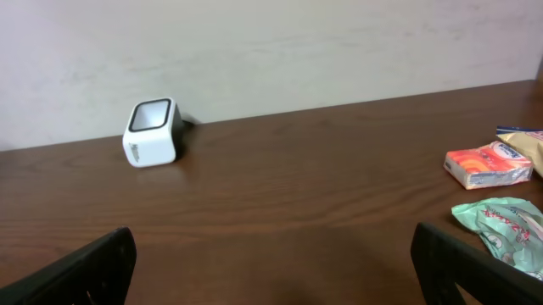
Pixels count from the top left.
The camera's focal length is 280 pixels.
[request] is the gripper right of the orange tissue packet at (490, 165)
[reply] Nope.
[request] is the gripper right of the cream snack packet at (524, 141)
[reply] Nope.
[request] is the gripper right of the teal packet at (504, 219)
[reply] Nope.
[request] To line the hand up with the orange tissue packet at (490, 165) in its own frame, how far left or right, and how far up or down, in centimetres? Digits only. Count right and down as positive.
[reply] (27, 9)
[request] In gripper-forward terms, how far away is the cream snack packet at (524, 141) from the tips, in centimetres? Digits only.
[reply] 26
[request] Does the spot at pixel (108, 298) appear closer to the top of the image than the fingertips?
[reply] Nope.
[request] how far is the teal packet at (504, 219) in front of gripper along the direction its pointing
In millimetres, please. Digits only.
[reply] 136
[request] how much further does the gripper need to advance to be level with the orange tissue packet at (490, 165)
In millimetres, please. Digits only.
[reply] 231
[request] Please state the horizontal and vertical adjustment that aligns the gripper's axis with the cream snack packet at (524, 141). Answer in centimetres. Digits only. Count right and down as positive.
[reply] (33, 6)
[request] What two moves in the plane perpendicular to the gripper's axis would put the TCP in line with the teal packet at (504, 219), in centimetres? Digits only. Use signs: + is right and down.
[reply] (22, 9)
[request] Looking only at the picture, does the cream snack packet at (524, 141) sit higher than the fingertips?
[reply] Yep.
